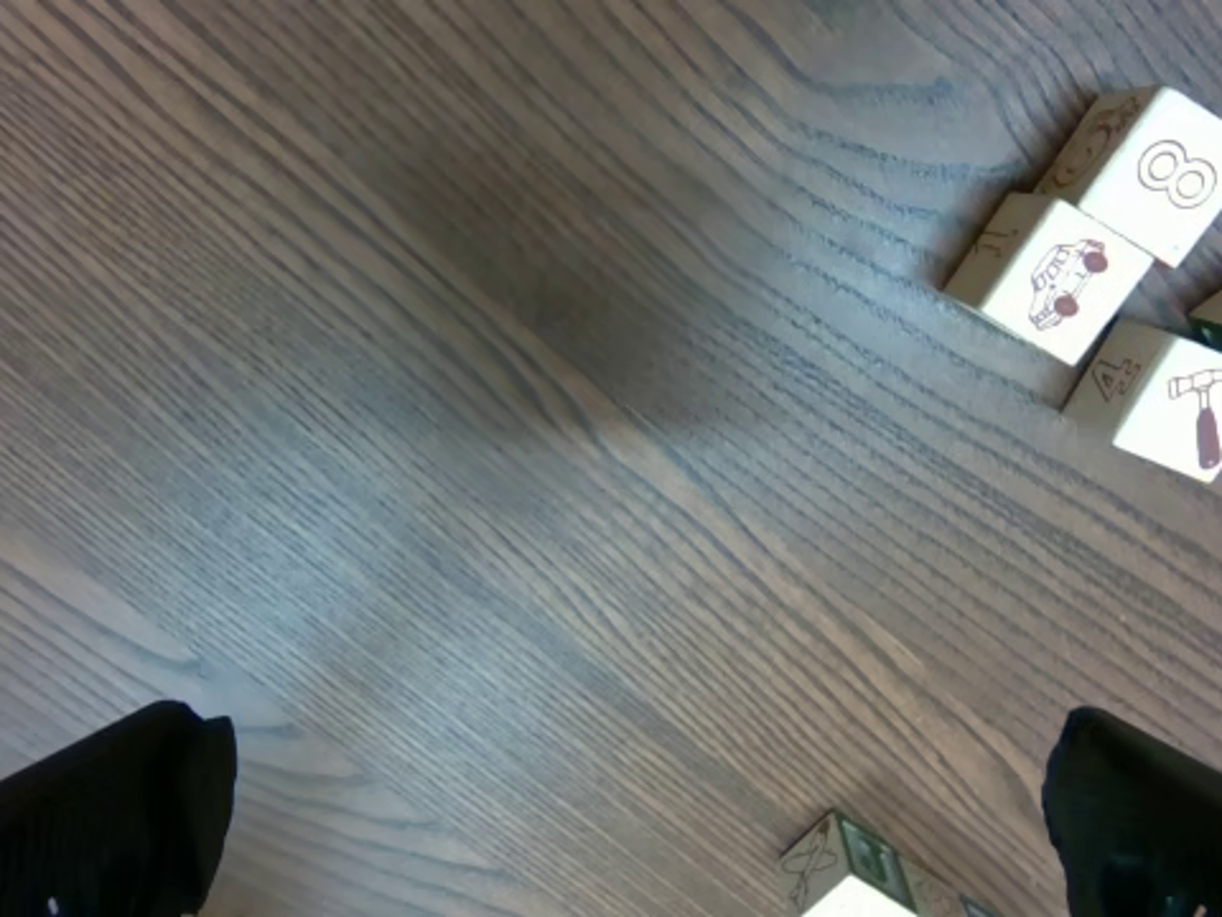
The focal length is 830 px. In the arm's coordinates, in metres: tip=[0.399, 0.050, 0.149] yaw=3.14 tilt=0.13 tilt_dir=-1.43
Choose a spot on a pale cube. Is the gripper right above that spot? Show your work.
Pale cube: pixel (1154, 164)
Going straight down, the gripper lands at: (619, 404)
Gap right in the picture ≈ 0.122 m
Gap up in the picture ≈ 0.068 m
Picture right, in the arm's axes = (cos(yaw), sin(yaw)) = (cos(3.14), sin(3.14)) = (-1.000, 0.002)
Picture up, in the arm's axes = (-sin(yaw), cos(yaw)) = (-0.002, -1.000)
Move = gap right × picture right + gap up × picture up = 0.122 × (-1.000, 0.002) + 0.068 × (-0.002, -1.000) = (-0.122, -0.068) m
New position = tip + move = (0.399, 0.050) + (-0.122, -0.068) = (0.277, -0.018) m
Length of the move = √((-0.122)² + (-0.068)²) = 0.140 m
Lined up (within 0.02 m)? 0.140 ≥ 0.02, so no
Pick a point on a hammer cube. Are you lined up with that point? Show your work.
Hammer cube: pixel (1172, 398)
Going straight down, the gripper lands at: (619, 404)
Gap right in the picture ≈ 0.140 m
Gap up in the picture ≈ 0.012 m
Picture right, in the arm's axes = (cos(yaw), sin(yaw)) = (cos(3.14), sin(3.14)) = (-1.000, 0.002)
Picture up, in the arm's axes = (-sin(yaw), cos(yaw)) = (-0.002, -1.000)
Move = gap right × picture right + gap up × picture up = 0.140 × (-1.000, 0.002) + 0.012 × (-0.002, -1.000) = (-0.140, -0.012) m
New position = tip + move = (0.399, 0.050) + (-0.140, -0.012) = (0.259, 0.038) m
Length of the move = √((-0.140)² + (-0.012)²) = 0.141 m
Lined up (within 0.02 m)? 0.141 ≥ 0.02, so no
